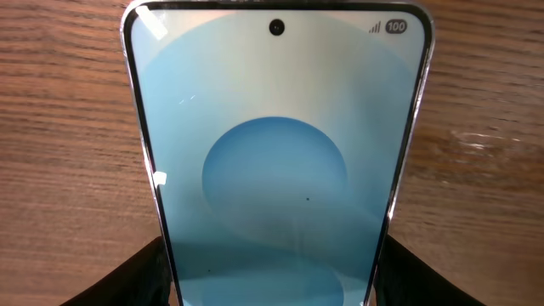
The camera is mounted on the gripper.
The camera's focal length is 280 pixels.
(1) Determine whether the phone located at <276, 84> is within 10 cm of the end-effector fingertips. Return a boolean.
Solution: True
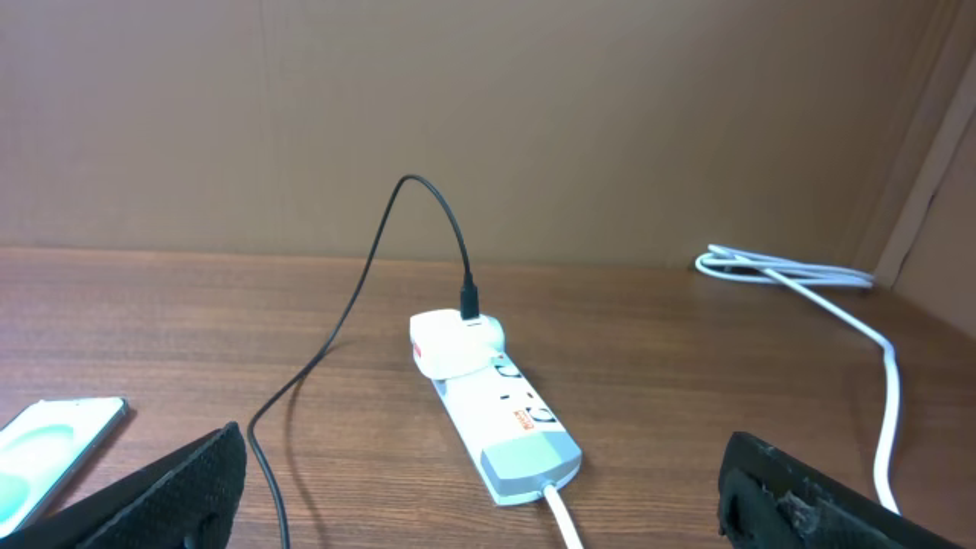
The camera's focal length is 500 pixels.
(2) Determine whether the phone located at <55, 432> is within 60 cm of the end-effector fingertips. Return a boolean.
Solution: True
